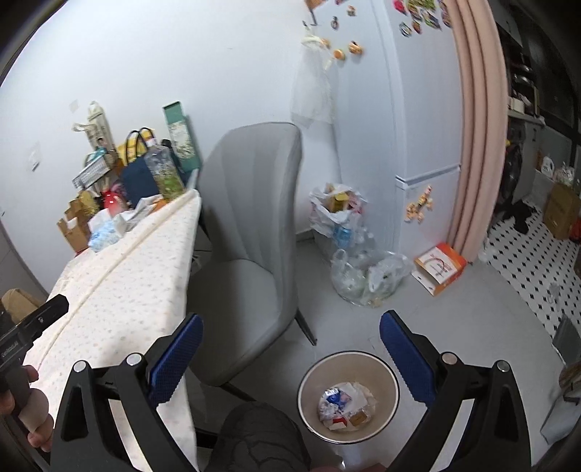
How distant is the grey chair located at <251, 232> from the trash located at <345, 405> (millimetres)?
648 mm.
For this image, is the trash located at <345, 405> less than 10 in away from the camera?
No.
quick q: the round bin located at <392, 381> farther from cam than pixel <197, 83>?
No.
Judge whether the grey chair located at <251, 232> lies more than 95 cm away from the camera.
No.
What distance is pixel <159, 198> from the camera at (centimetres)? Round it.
71 cm.
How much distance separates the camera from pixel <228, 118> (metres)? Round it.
0.92 m.
